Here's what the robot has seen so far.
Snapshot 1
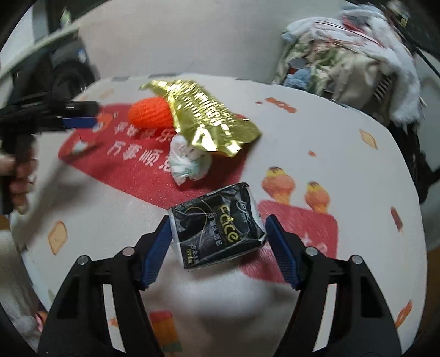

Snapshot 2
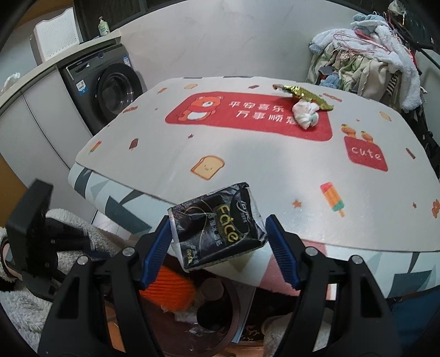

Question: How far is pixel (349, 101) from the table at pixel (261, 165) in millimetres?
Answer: 383 mm.

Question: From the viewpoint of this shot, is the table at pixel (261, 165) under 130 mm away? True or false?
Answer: False.

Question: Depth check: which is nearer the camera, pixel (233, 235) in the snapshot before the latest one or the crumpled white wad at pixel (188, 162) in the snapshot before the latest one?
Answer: Pixel (233, 235) in the snapshot before the latest one.

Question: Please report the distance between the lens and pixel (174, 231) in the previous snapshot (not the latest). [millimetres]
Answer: 108 mm.

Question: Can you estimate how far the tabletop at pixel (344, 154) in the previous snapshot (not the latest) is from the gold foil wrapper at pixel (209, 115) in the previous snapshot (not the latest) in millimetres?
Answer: 202 mm.

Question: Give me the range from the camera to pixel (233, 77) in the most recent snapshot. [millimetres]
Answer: 533 mm.

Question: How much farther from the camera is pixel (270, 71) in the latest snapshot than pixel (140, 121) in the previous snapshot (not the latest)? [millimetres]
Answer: 807 mm.

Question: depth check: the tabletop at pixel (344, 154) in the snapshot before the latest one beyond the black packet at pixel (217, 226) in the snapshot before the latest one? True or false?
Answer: True.

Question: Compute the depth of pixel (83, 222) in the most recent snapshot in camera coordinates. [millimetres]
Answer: 329 mm.

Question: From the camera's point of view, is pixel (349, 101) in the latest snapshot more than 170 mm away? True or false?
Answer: True.

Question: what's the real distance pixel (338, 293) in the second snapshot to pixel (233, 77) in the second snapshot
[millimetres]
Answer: 631 mm.

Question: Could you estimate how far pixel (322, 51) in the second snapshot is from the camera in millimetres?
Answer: 688 mm.

